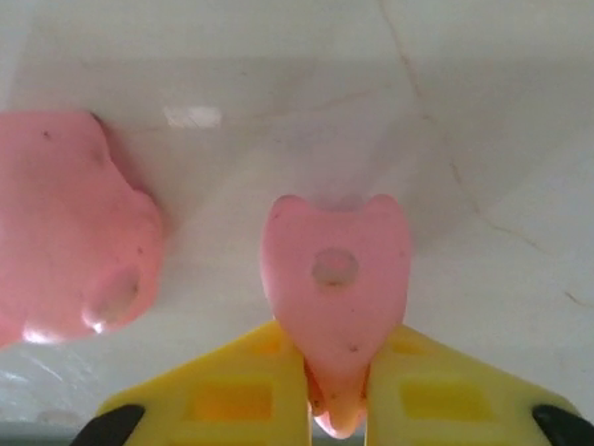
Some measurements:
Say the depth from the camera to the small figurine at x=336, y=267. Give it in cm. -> About 7.8 cm from the camera.
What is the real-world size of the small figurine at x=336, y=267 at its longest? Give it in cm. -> My estimate is 3.7 cm.
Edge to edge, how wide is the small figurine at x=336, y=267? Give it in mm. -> It measures about 20 mm.
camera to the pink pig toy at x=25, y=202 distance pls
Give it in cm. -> That's 8.2 cm.
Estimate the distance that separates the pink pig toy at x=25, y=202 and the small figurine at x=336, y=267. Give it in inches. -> Somewhere around 2.0 in.
